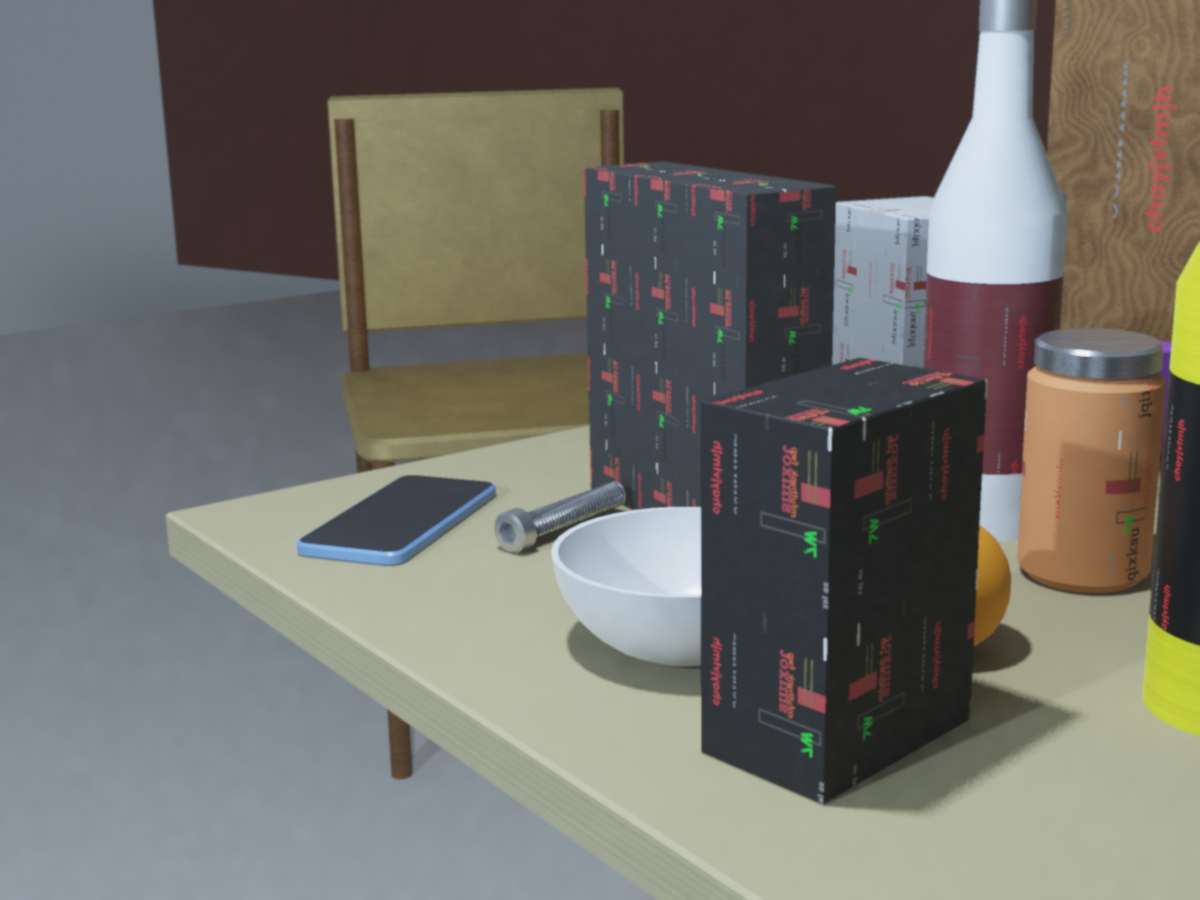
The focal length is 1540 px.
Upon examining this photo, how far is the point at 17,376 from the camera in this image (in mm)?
4332

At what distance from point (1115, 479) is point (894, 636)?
233mm

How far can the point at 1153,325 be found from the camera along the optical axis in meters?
1.36

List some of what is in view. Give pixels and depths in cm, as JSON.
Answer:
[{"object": "box", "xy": [838, 569], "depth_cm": 57.8}]

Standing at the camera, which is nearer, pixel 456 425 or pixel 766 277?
pixel 766 277

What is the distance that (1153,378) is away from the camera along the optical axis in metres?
0.79

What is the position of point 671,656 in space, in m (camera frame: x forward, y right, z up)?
(0.707, 0.033, -0.095)

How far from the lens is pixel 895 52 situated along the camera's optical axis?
173.91 inches

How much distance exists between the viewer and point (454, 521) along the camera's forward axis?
3.056 ft

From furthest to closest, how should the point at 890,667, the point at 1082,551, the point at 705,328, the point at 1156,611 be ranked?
1. the point at 705,328
2. the point at 1082,551
3. the point at 1156,611
4. the point at 890,667

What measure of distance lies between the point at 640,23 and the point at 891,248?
4.06 m

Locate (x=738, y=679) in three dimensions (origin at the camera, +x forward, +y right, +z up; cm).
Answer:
(62.0, 5.6, -9.2)

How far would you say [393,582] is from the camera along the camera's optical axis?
2.772ft

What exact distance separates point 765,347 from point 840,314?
225mm

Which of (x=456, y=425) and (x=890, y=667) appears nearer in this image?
(x=890, y=667)

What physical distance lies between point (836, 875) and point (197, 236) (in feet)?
19.39

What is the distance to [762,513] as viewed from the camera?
1.941 feet

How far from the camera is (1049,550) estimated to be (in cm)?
80.9
